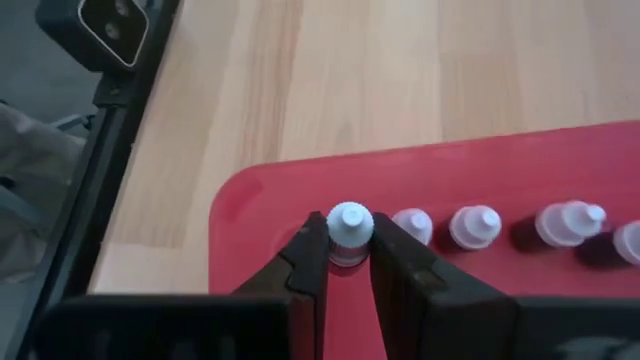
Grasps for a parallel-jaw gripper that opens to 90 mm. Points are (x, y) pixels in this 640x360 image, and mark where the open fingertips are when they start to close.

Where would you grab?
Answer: [[519, 167], [573, 307]]

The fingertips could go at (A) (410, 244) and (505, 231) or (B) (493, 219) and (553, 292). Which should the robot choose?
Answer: A

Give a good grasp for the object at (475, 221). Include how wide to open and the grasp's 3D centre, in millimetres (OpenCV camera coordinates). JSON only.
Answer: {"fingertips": [[434, 203], [483, 275]], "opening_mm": 40, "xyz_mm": [67, 28, 156]}

